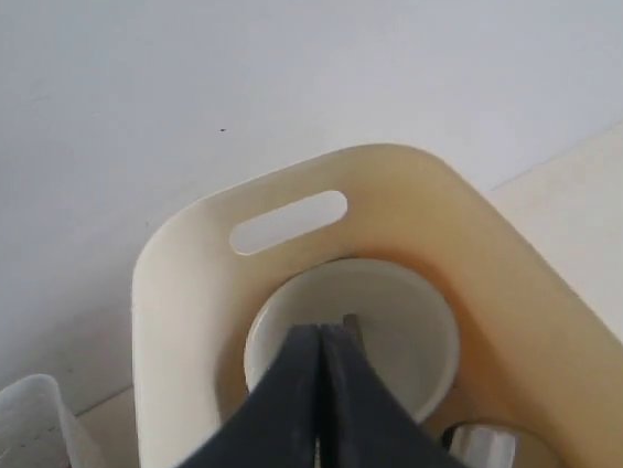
the spot at pixel 265,290 distance from the steel cup @ 485,455 ... 6.6 inches
viewer distance to the pale bowl @ 409,322 ... 14.3 inches
the spot at pixel 265,290 depth value ... 14.3 inches
real distance the pale bowl @ 409,322 to the spot at pixel 76,277 ... 8.4 inches
lens-to-spot at pixel 76,277 distance ... 13.1 inches
closest to lens, the spot at pixel 365,315 or the steel cup @ 485,455 ... the steel cup @ 485,455
distance between the spot at pixel 365,315 and the spot at pixel 620,270 ... 7.2 inches
